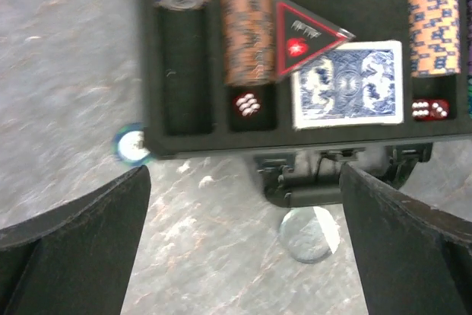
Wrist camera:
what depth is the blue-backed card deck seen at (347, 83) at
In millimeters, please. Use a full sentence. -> Relative to the camera, the blue-backed card deck seen at (347, 83) sits at a depth of 262 mm.
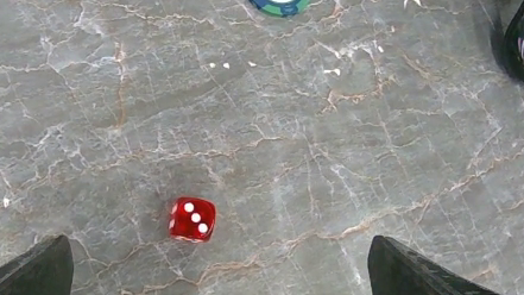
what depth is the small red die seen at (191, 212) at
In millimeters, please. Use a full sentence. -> Relative to the camera, the small red die seen at (191, 212) sits at a depth of 222 mm.
